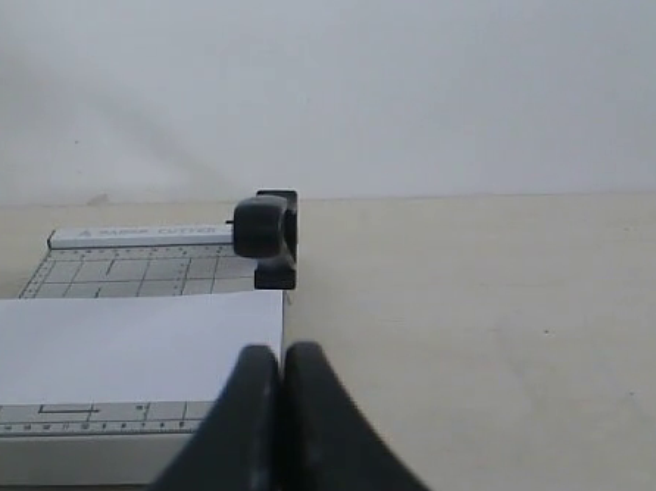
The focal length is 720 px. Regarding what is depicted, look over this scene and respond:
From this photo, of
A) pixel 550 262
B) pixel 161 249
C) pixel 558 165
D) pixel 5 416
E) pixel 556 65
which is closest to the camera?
pixel 5 416

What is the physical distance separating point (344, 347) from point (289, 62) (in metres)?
0.272

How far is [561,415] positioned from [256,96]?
0.371m

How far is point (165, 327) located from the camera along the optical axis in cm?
45.3

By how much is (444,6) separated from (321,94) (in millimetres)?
129

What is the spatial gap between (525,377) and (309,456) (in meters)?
0.403

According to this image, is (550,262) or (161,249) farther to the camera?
(550,262)

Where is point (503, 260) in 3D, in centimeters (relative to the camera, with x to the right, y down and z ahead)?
(13.9, 1.2, 58.8)

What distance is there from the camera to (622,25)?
0.615m

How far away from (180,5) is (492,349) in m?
0.378

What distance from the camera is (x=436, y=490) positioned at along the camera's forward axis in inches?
15.28

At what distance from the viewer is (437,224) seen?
0.646 metres

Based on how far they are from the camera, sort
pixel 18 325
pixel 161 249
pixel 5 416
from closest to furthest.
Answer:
pixel 5 416
pixel 18 325
pixel 161 249

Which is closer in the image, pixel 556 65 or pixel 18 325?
pixel 18 325

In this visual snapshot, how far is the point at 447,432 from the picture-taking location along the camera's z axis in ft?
1.389

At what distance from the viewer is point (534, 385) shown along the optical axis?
0.457 m

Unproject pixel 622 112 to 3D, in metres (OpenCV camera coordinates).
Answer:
(0.259, -0.118, 0.653)

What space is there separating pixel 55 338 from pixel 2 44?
0.322 m

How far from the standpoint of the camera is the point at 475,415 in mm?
435

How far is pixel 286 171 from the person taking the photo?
26.94 inches

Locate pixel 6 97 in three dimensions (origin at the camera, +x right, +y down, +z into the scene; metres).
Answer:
(-0.296, -0.136, 0.649)

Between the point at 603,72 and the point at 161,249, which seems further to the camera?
the point at 603,72

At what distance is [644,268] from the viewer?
1.885 feet
